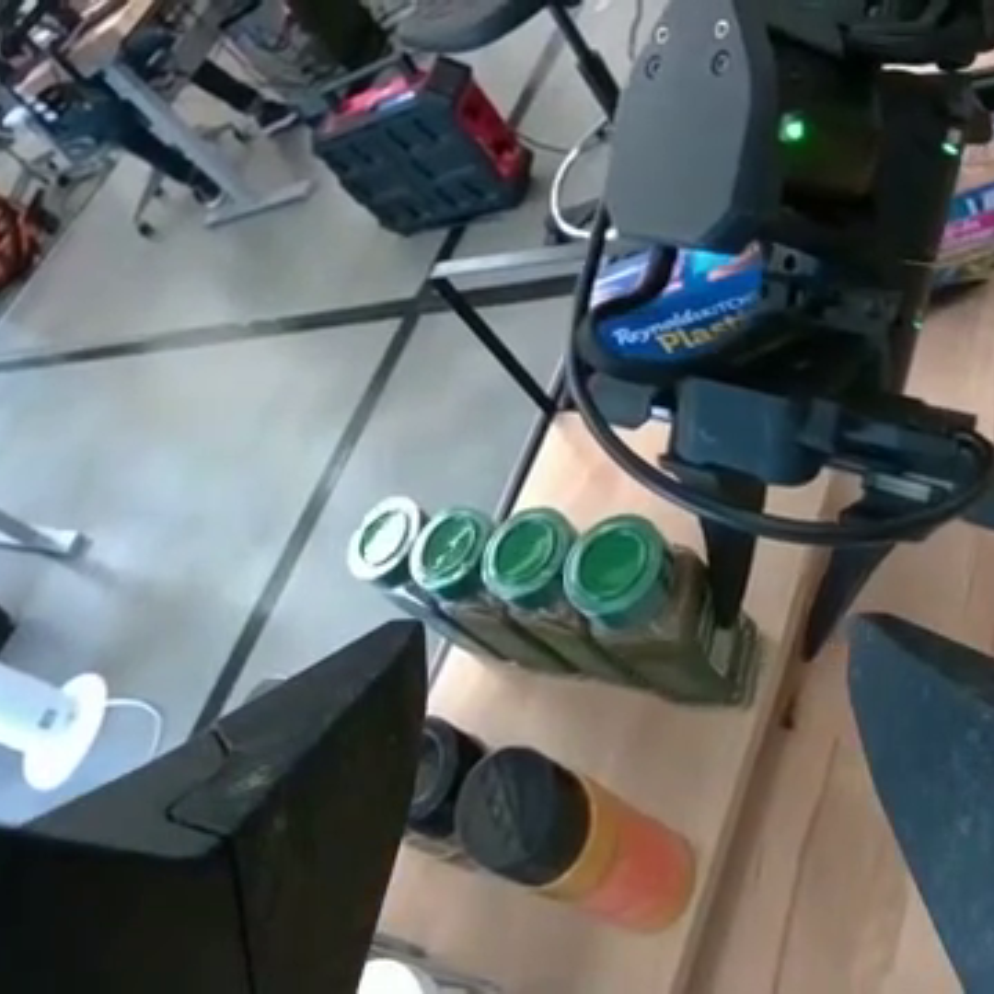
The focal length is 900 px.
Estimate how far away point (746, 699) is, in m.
0.402
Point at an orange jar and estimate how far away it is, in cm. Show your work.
Pixel: (550, 829)
Edge pixels: (550, 895), (603, 788)
Size in pixels = √((603 − 550)² + (895 − 788)²) = 119 px
True size ≈ 4.1 cm
Depth = focal length × true size ÷ size in pixels = 900 × 4.1 ÷ 119 = 31.0 cm
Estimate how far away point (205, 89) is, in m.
3.711
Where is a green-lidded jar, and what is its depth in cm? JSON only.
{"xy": [525, 556], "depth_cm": 37.7}
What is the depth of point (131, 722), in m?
2.195
